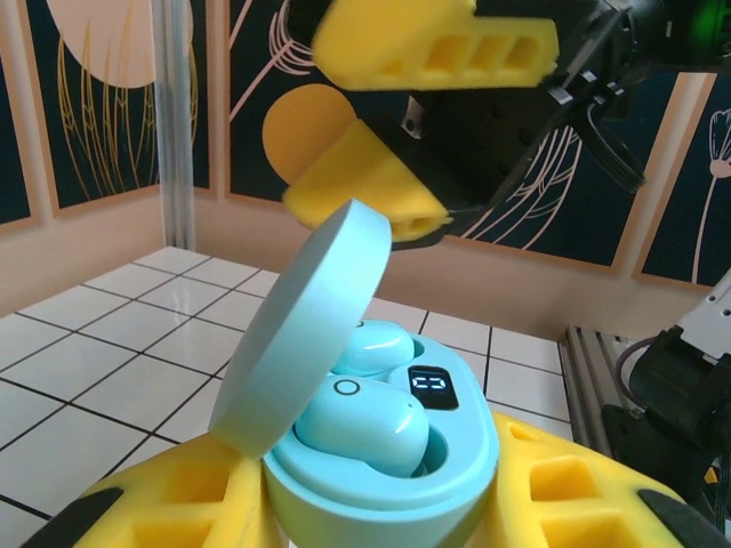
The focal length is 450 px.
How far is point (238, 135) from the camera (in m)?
0.79
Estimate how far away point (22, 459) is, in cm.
38.2
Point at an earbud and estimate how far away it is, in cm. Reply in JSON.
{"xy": [369, 421], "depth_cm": 6.5}
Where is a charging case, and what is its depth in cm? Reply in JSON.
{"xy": [331, 501], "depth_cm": 6.0}
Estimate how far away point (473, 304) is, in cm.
77.1
